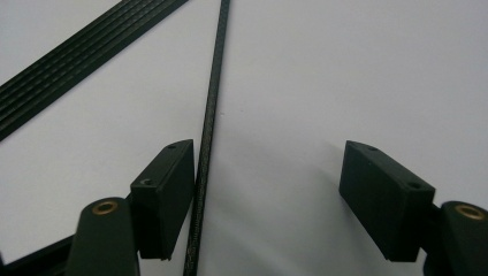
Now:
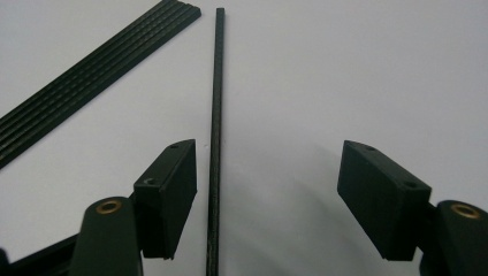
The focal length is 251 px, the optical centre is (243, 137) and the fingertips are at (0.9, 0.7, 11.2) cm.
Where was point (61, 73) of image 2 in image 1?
[48, 51]
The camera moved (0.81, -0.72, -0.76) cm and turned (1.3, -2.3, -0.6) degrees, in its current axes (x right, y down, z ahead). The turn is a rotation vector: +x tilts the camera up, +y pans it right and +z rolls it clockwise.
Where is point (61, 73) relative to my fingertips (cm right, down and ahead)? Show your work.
In image 1: (48, 51)
Lens distortion: small
Corrected for the turn = (48, 51) rotated by (-1.3, 2.3, 0.6) degrees = (66, 58)
Parallax in y = 58 - 73 = -15 px
Pixels from centre = 58 - 137 = -79 px
Depth = (focal length * move down - pixels from centre * move ahead) / parallax = (251 * (-0.72) - (-79) * (-0.76)) / (-15) = (-180.72 - 60.04) / (-15) = -240.76 / (-15) = 16.1 cm
Right of the camera ~ -11.8 cm
Down from the camera ~ -4.2 cm
Offset = (right, down, depth) - fingertips = (-11.8, -4.2, 16.1) - (0.9, 0.7, 11.2) = (-12.7, -4.9, 4.9) cm
Would the fingertips close on that exact spot? no
